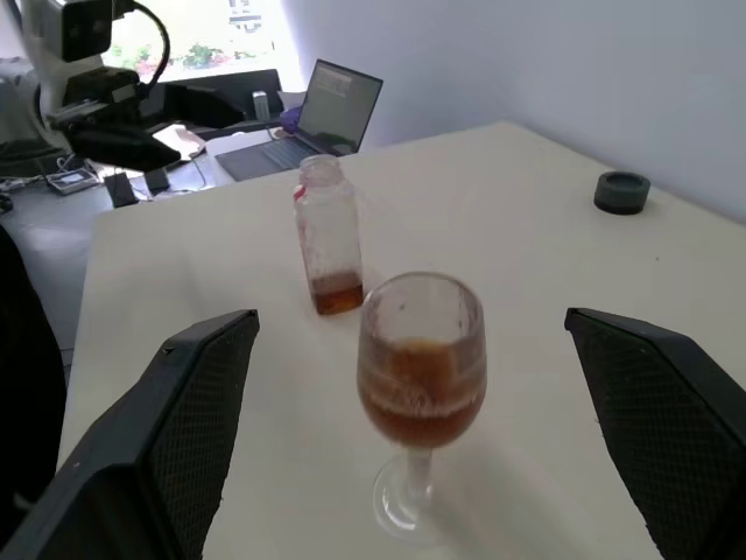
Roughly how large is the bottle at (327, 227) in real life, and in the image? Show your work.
Physical size ≈ 15.3 cm
Edges: (318, 155), (338, 311)
Apparent size = √((338 - 318)² + (311 - 155)²) = 157 px
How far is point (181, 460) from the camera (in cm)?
6.5
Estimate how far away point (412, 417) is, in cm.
22.2
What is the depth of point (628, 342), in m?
0.080
